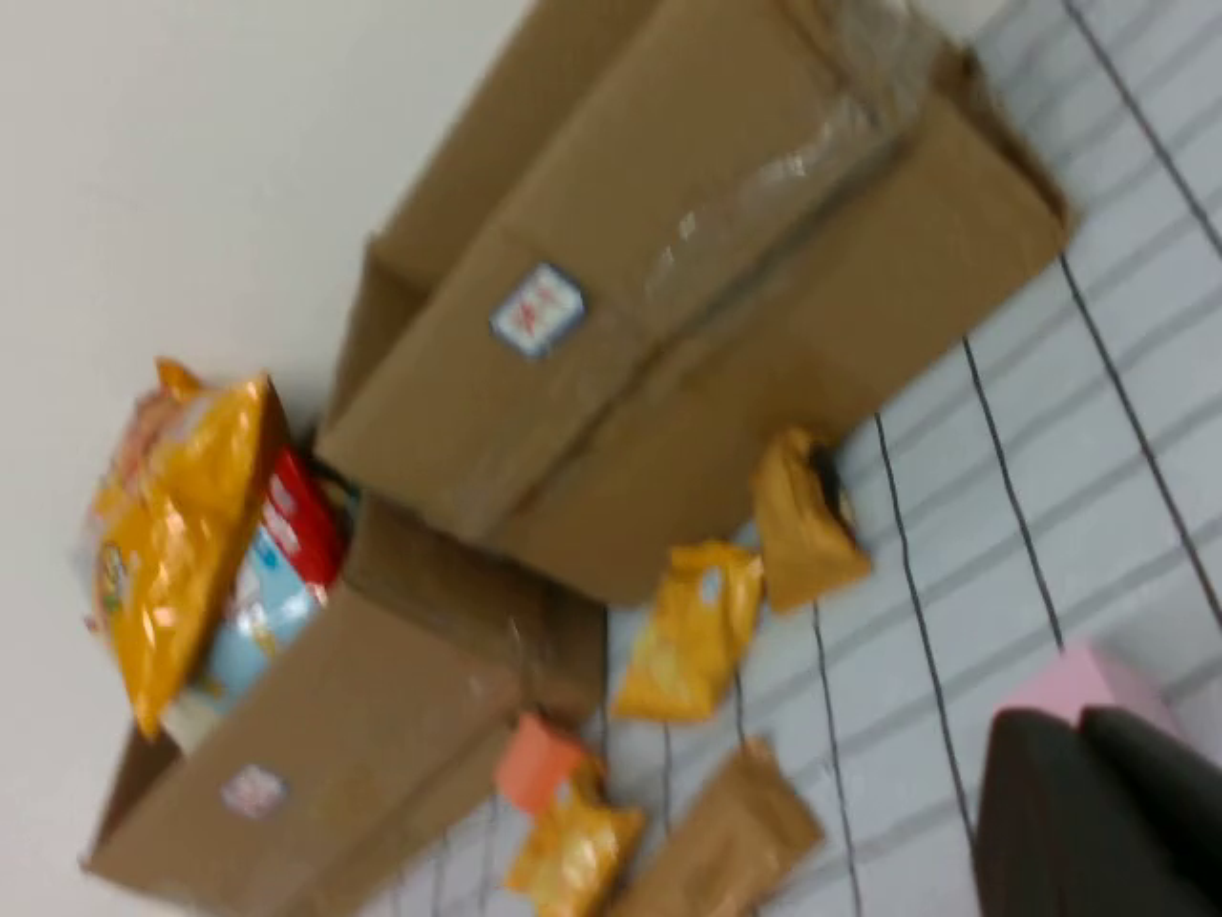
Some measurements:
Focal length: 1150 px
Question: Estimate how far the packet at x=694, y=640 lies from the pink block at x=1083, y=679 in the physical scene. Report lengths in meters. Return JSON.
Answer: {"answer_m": 0.207}

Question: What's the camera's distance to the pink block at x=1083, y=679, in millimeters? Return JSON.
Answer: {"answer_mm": 328}

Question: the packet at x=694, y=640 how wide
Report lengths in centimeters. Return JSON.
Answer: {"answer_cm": 4.6}

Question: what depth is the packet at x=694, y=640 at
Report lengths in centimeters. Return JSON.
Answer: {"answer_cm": 51.1}

